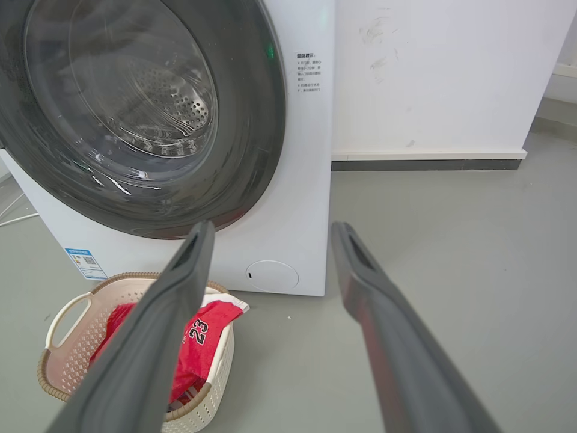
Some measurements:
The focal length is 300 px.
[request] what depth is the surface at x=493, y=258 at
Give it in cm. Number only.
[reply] 78.3
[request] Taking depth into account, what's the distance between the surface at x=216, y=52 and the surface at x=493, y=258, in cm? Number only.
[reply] 80.7
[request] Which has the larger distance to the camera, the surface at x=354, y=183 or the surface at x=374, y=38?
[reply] surface at x=354, y=183
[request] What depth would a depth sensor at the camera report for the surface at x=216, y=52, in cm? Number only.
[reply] 34.6
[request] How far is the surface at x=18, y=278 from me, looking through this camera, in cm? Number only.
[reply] 78.9
